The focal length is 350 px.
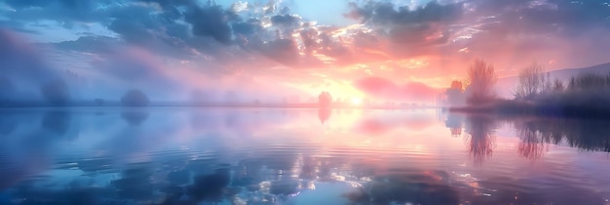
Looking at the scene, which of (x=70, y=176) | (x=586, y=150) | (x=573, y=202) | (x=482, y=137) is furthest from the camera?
(x=482, y=137)

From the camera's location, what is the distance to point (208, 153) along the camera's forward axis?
2916 centimetres

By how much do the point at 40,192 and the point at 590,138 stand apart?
4996 centimetres

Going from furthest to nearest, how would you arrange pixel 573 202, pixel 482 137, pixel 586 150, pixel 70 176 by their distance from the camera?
pixel 482 137, pixel 586 150, pixel 70 176, pixel 573 202

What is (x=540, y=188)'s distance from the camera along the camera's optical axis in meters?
17.4

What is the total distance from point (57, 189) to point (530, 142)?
133 feet

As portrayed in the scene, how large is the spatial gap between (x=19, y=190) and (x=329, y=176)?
608 inches

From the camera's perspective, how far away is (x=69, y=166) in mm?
23359

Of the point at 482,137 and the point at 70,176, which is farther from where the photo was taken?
the point at 482,137

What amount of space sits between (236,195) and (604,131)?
170 ft

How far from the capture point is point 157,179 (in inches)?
762

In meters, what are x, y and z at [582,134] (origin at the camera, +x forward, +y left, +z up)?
(43.81, -34.35, -3.92)

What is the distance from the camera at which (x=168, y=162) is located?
24891mm

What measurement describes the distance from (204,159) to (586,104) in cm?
7818

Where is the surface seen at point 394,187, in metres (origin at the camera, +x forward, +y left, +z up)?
(17.67, -4.46, -4.26)

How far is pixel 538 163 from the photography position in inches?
963

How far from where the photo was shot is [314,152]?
2984 cm

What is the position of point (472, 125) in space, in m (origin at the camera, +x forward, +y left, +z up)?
(61.53, -29.08, -3.98)

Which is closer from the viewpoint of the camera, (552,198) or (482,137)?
(552,198)

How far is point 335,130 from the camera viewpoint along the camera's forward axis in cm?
5281

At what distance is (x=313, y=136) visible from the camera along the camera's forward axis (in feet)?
143

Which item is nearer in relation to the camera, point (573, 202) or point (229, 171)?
point (573, 202)

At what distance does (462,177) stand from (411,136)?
24.1 meters
